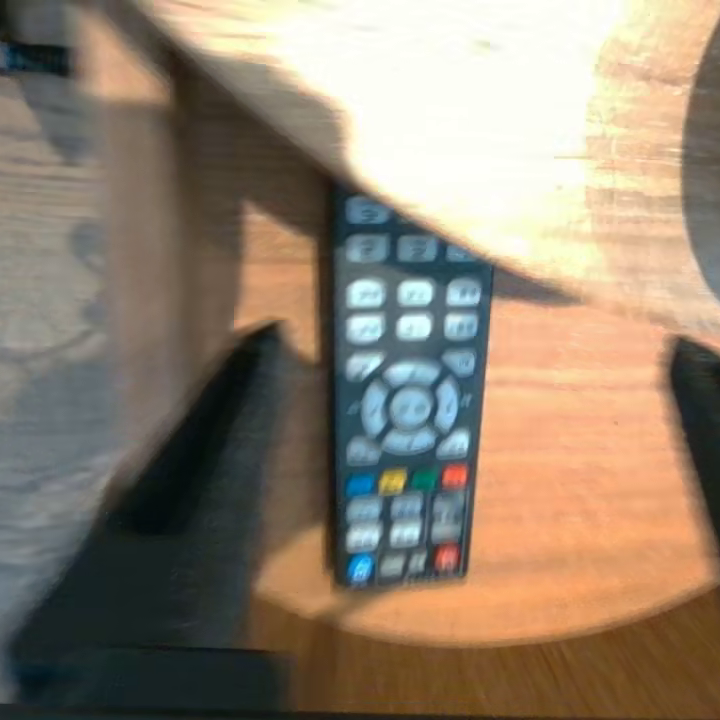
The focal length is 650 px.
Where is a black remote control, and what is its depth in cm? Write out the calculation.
Location: (410, 281)
Endpoints: (333, 387), (481, 393)
Span in pixels = √((481 - 333)² + (393 - 387)²) = 148 px
True span ≈ 4.6 cm
Distance from the camera = focal length · true span / span in pixels = 650 · 4.6 / 148 = 20.2 cm
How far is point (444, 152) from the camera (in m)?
0.10
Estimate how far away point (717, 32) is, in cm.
10.1
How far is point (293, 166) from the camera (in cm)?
19.1
